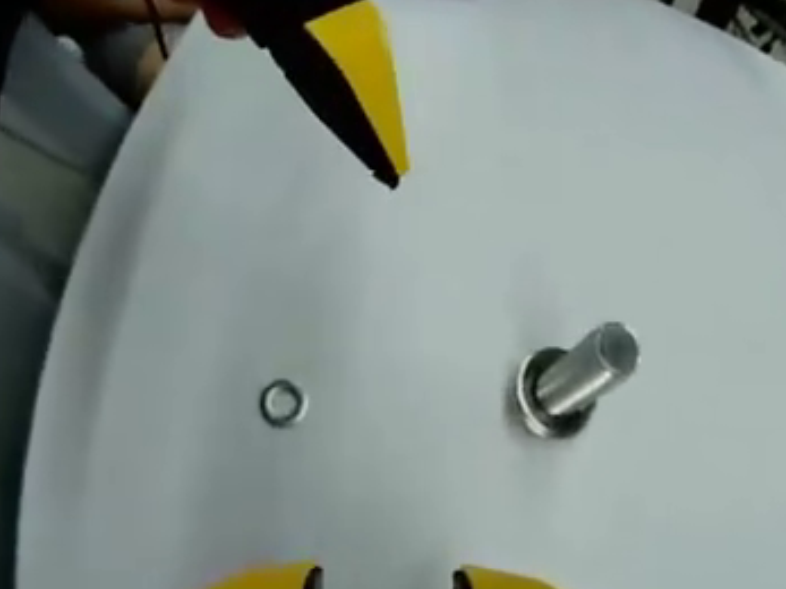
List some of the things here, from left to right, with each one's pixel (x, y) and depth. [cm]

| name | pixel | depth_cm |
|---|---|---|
| small metal ring | [284, 404] | 19.1 |
| small metal ring | [540, 422] | 17.5 |
| silver metal bolt | [556, 390] | 16.0 |

